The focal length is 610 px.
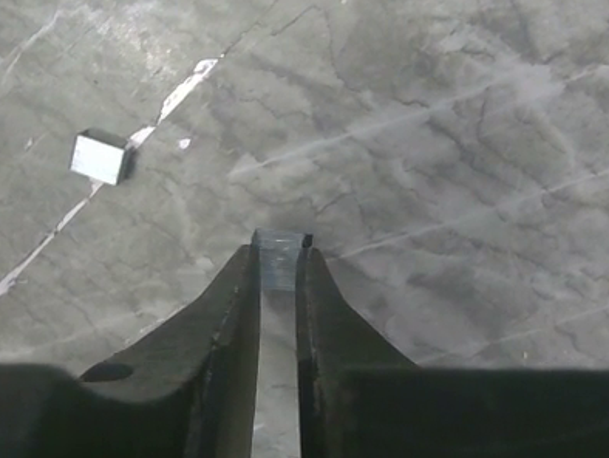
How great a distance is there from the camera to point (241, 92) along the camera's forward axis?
140mm

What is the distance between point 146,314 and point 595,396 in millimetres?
143

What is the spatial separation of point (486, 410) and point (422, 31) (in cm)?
11.3

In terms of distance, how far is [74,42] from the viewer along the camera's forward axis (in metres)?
0.139

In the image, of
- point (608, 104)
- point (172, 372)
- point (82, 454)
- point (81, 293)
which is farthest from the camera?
point (81, 293)

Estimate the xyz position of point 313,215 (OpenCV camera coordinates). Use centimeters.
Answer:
(0.2, -0.3, 15.0)

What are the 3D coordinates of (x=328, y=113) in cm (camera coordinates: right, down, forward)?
(0.6, -2.7, 14.0)

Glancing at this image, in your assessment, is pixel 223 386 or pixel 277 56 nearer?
pixel 223 386

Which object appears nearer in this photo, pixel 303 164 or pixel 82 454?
pixel 82 454

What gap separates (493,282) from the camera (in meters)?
0.153

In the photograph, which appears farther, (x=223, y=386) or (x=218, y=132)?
(x=218, y=132)

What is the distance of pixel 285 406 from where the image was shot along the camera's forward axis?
0.560 ft

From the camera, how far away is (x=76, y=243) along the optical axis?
158 millimetres

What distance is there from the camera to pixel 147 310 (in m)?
0.163

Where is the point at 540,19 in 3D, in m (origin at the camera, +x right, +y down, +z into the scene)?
(0.051, -0.046, 0.129)

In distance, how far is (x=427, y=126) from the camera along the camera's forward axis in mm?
140

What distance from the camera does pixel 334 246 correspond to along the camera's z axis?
15.2cm

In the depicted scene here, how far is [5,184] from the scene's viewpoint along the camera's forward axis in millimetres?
153

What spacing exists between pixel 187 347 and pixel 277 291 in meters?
0.072

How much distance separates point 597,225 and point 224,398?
0.103 meters

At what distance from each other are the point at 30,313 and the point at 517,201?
131 mm

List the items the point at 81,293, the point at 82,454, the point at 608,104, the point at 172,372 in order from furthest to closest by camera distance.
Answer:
the point at 81,293 → the point at 608,104 → the point at 172,372 → the point at 82,454
